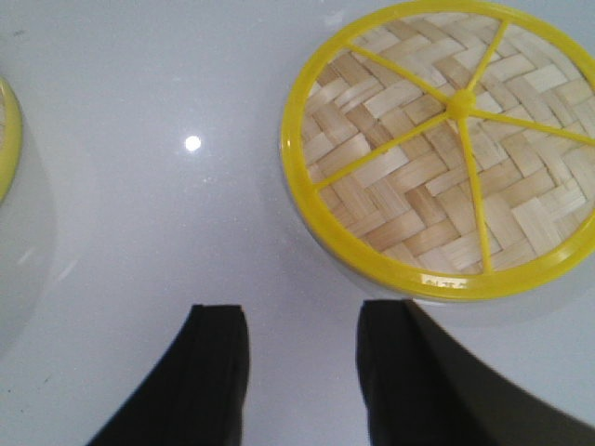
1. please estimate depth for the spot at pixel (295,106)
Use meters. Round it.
0.31
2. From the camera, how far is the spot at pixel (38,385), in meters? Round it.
0.28
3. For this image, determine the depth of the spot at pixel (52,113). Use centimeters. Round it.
35
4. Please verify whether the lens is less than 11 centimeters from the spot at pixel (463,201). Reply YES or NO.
NO
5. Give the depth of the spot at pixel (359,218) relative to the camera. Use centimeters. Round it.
28
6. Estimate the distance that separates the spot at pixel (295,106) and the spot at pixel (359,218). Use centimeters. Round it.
9
